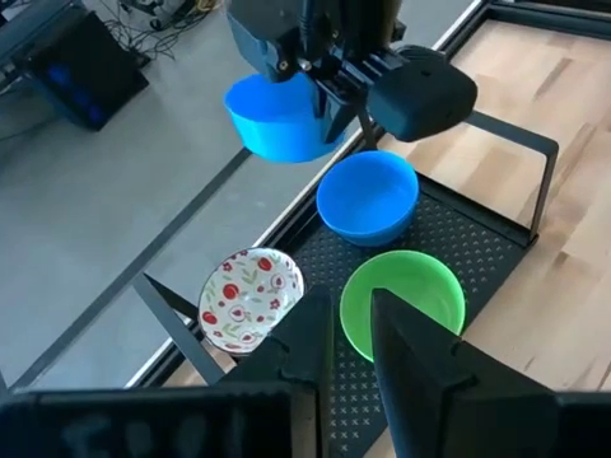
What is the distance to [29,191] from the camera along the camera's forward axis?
7.836 ft

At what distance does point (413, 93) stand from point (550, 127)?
0.37 meters

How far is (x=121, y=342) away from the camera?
160.4cm

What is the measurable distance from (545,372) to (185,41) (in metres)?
2.89

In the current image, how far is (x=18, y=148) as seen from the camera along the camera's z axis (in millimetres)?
2681

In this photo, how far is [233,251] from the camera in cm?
165.0

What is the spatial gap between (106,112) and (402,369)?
2.76 meters

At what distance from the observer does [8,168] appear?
2.60m

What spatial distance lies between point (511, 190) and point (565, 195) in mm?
57

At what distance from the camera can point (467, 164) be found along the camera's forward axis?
517 millimetres

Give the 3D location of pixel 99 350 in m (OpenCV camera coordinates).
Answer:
(-0.806, 0.477, 1.623)

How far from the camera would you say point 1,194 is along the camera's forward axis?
2.47 metres

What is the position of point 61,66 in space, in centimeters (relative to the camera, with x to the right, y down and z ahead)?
(-128.4, -85.6, 219.6)

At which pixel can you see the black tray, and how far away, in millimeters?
(485,248), 450 millimeters

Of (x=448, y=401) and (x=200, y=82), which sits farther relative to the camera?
(x=200, y=82)

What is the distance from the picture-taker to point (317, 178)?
0.57m

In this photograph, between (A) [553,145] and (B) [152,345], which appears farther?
(B) [152,345]

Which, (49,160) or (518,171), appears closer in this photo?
(518,171)
